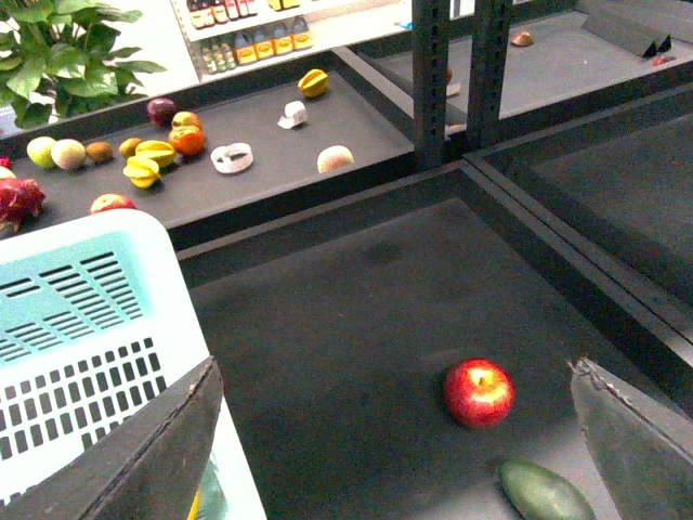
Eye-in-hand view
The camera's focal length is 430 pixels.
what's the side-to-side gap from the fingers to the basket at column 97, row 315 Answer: Estimate: 24.3 cm to the left.
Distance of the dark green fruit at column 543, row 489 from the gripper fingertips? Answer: 43.3 cm in a straight line.
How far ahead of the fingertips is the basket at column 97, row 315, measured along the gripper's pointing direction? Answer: Roughly 24.8 cm.
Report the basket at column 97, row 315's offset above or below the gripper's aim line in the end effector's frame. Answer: The up/down move of the end effector in its own frame that lines it up with the basket at column 97, row 315 is 17.3 cm down.
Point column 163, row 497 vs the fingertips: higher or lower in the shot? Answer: Point column 163, row 497 is lower in the shot.
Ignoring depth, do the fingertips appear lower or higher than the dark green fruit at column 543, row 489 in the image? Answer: The fingertips are higher in the image.
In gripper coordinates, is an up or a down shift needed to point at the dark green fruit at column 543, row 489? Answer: Go down.
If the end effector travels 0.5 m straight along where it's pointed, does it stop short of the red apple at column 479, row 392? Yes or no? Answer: No.
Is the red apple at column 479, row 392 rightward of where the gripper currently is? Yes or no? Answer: Yes.
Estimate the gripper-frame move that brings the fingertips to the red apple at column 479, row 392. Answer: It's 14.3 cm to the right, 30.5 cm down and 27.9 cm forward in the gripper's frame.
